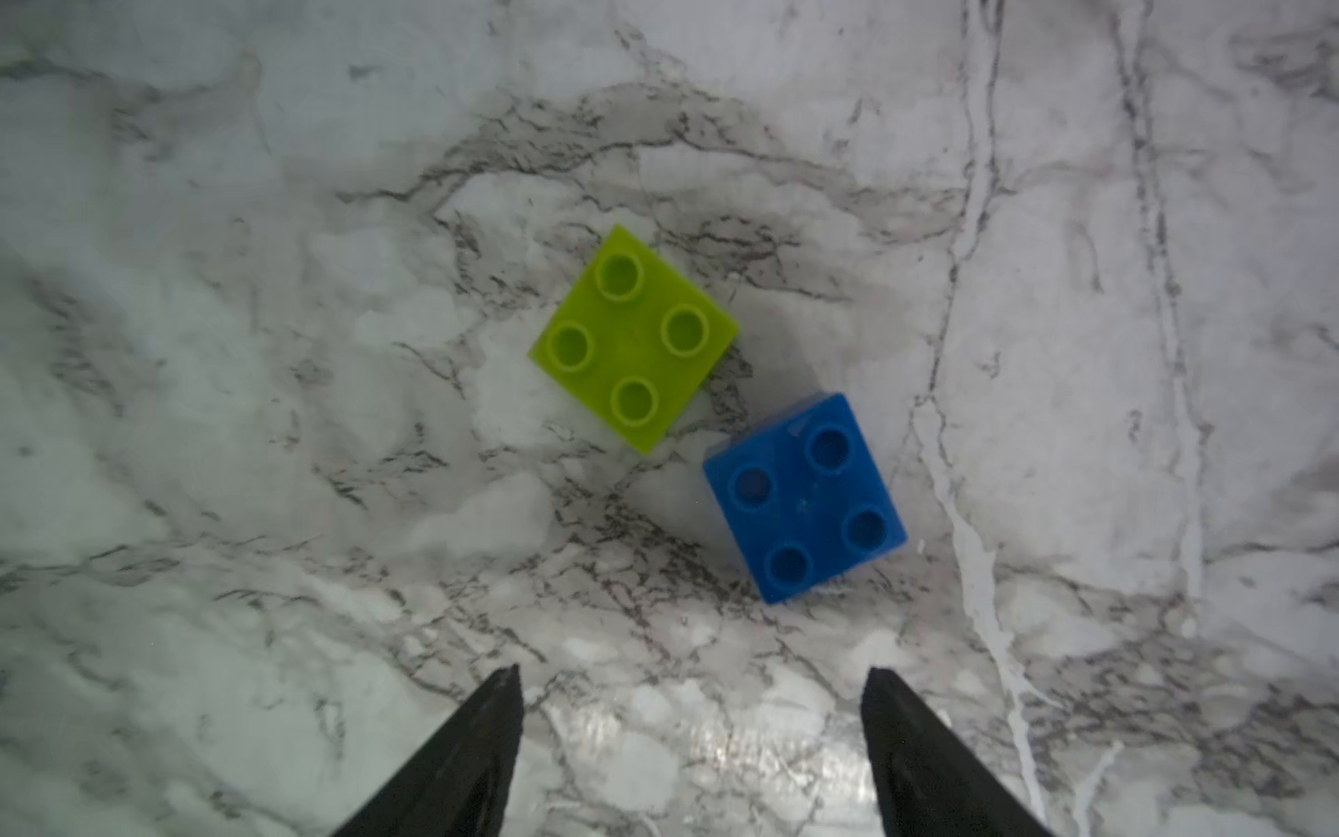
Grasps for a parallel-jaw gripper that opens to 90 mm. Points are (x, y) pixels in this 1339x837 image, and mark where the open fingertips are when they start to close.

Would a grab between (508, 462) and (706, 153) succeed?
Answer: Yes

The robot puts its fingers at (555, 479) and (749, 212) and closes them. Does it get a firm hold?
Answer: Yes

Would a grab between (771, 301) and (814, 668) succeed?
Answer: No

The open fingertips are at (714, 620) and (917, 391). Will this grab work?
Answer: Yes

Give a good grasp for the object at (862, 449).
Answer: [[686, 539], [908, 432]]

